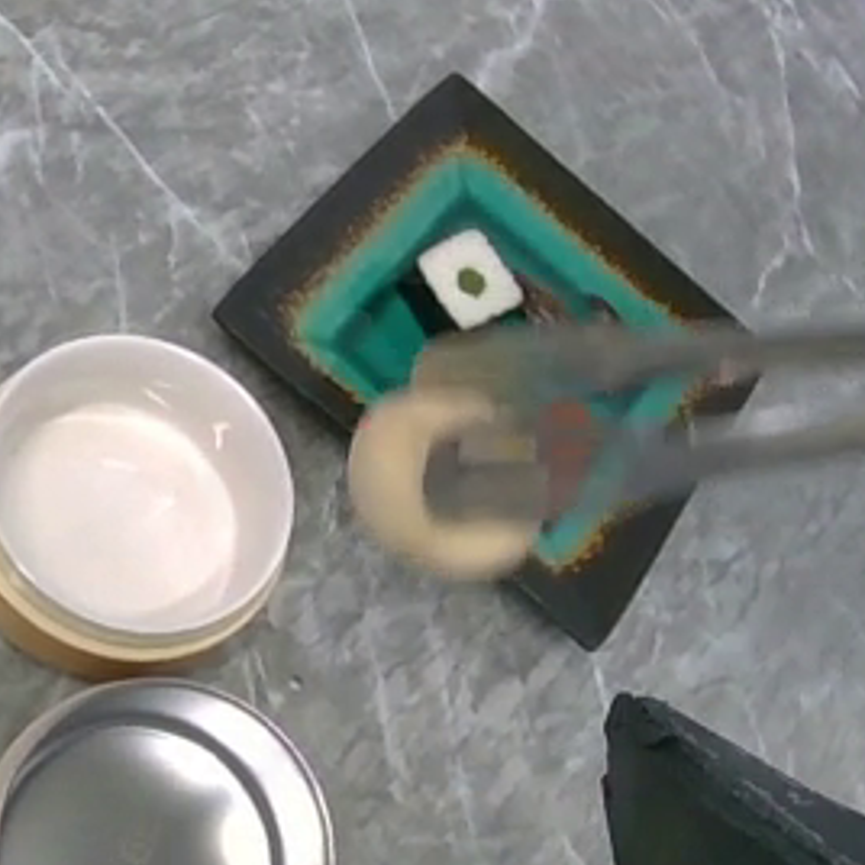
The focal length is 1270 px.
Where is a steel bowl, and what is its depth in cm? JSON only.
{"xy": [153, 863], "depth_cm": 42.4}
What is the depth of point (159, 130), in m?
0.548
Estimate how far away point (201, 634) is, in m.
0.420
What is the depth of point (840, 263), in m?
0.693
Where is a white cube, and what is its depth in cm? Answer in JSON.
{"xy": [469, 275], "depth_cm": 54.2}
